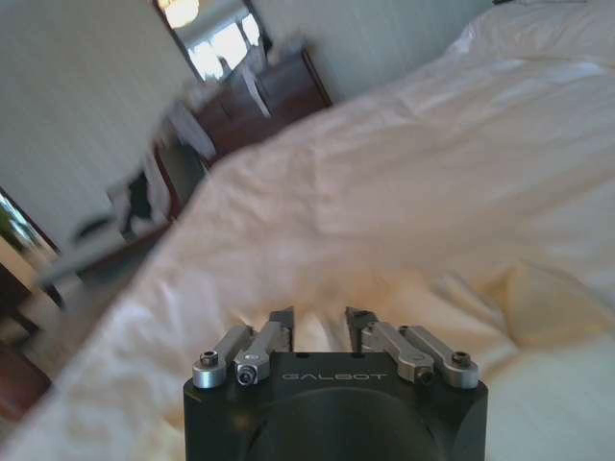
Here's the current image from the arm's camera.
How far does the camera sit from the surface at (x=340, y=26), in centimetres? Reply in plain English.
The surface at (x=340, y=26) lies at roughly 307.3 centimetres from the camera.
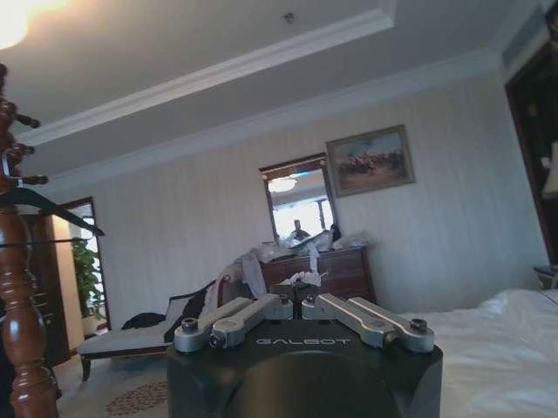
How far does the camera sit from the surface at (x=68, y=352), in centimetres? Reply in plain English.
The surface at (x=68, y=352) lies at roughly 459.7 centimetres from the camera.
